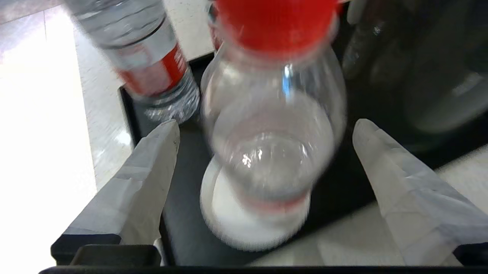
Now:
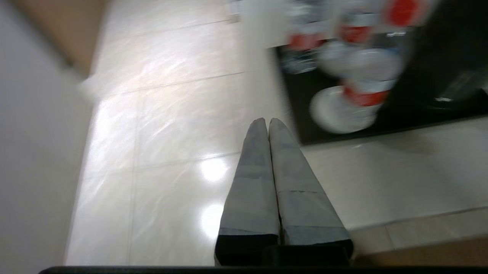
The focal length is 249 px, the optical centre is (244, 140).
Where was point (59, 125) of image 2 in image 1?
out of view
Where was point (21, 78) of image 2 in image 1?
out of view
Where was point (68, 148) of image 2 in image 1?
out of view
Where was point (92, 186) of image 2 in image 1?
out of view
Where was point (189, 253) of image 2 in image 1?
out of view
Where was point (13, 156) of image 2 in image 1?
out of view
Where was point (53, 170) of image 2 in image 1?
out of view
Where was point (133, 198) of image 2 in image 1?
out of view
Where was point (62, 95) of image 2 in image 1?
out of view
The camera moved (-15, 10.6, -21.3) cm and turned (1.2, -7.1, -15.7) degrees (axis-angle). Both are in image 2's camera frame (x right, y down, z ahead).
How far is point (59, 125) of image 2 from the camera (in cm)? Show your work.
Match in image 1: out of view, so can't triangulate
Depth ≈ 130.6 cm
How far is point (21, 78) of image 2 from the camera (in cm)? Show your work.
Match in image 1: out of view, so can't triangulate
Depth ≈ 111.1 cm
